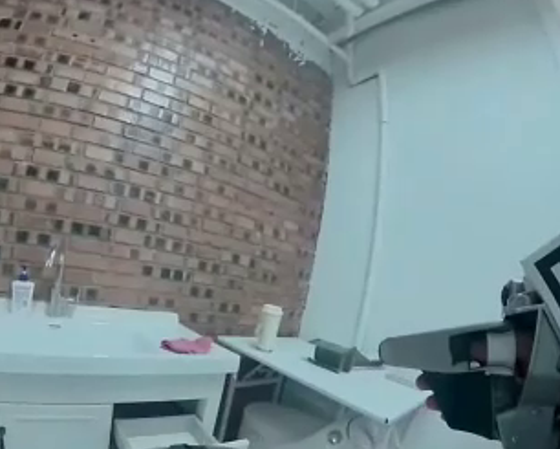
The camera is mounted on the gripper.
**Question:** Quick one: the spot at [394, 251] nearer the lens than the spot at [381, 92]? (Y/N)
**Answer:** Y

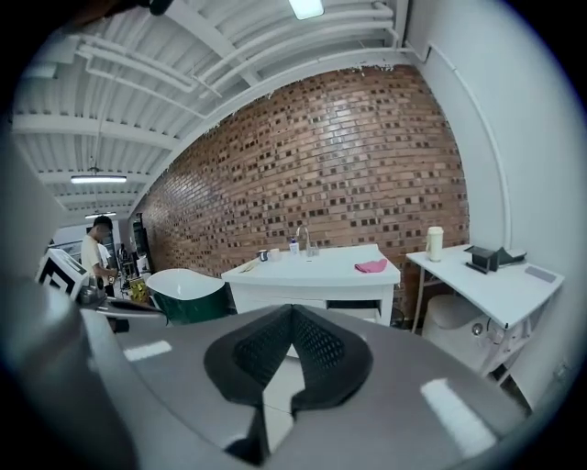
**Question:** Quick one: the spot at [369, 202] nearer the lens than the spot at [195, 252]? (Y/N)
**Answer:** Y

